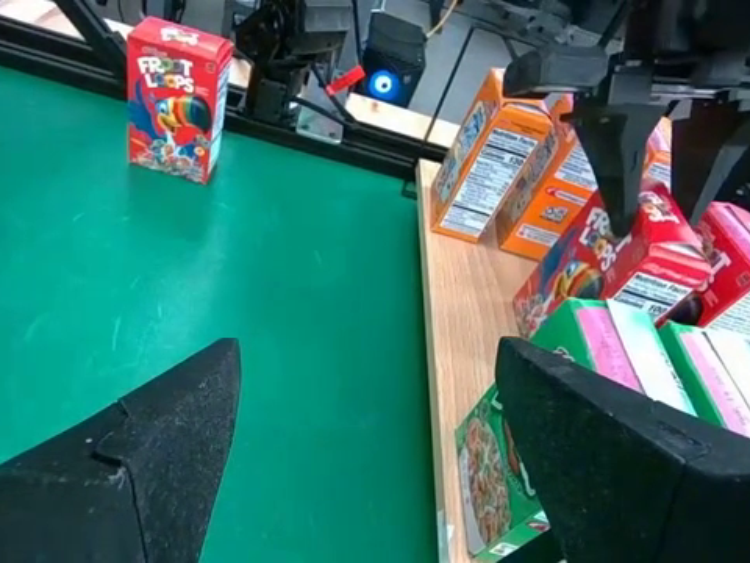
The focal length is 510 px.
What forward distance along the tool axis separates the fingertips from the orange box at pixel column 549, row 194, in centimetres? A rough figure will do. About 30 cm, forward only.
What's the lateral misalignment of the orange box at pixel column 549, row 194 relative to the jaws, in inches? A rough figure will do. Estimate: 6 in to the right.
